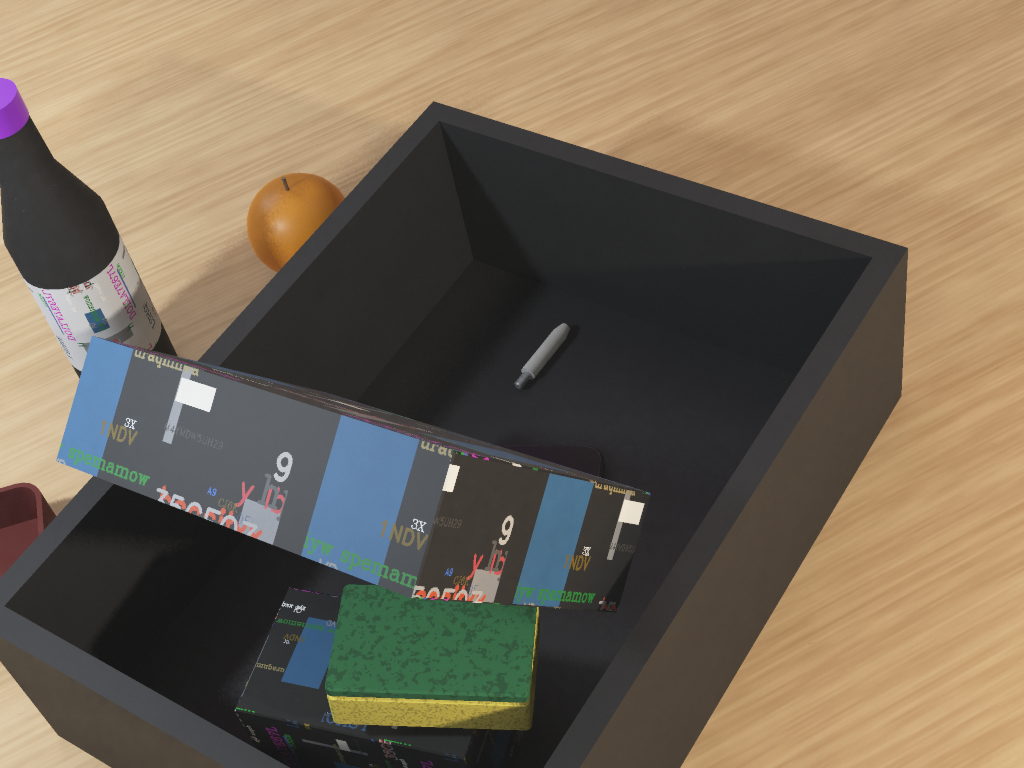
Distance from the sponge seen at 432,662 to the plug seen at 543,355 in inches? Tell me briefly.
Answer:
About 11.3 inches.
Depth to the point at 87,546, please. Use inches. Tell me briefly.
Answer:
Roughly 31.6 inches from the viewpoint.
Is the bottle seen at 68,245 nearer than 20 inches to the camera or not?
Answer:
nope
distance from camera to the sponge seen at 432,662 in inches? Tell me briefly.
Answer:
Close to 28.2 inches.
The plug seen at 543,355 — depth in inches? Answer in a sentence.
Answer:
It's roughly 37.7 inches from the lens.
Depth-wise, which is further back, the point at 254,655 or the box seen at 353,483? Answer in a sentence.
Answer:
I think the point at 254,655.
